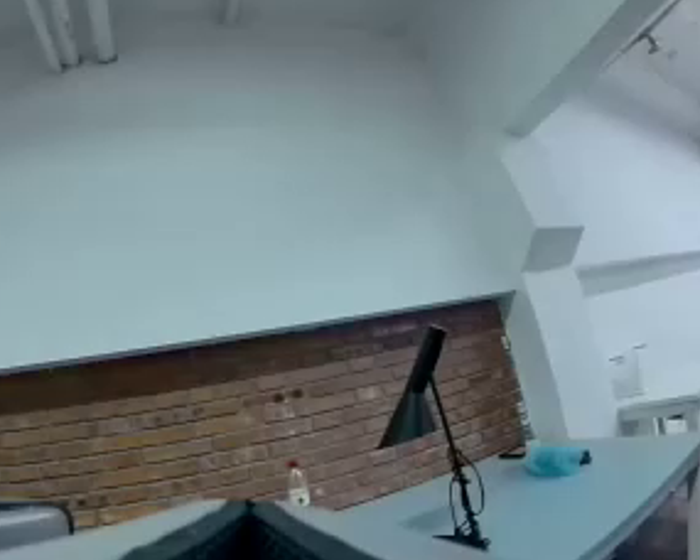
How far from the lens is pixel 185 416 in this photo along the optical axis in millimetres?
1089

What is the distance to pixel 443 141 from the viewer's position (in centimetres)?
193.0

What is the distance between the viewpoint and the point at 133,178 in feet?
3.880

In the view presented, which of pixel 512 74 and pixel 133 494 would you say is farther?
pixel 512 74

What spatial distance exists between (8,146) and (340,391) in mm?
1620

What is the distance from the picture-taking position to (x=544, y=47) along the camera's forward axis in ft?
4.940

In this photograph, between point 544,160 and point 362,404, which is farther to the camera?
point 544,160

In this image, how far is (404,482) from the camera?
1340mm

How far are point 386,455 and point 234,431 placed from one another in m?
0.592

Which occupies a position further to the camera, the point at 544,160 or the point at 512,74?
the point at 544,160

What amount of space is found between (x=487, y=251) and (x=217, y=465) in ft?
4.792

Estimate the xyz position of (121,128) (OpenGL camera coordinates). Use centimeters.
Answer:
(-85.7, 62.7, -123.4)

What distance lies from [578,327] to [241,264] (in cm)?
160.0

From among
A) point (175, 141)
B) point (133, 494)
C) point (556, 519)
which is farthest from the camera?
point (175, 141)

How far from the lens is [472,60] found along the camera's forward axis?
1844 millimetres

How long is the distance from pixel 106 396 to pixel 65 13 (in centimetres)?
153.7

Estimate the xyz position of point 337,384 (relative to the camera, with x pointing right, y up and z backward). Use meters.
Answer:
(-0.036, -0.387, -1.365)

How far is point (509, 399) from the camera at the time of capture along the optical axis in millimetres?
1696

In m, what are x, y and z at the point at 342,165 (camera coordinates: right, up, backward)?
(-0.020, 0.485, -1.587)

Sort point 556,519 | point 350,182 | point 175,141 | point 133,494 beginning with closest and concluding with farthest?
point 556,519 < point 133,494 < point 175,141 < point 350,182

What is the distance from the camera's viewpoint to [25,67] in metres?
1.154

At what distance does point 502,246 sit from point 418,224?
454 mm

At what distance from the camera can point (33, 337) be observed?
850 mm
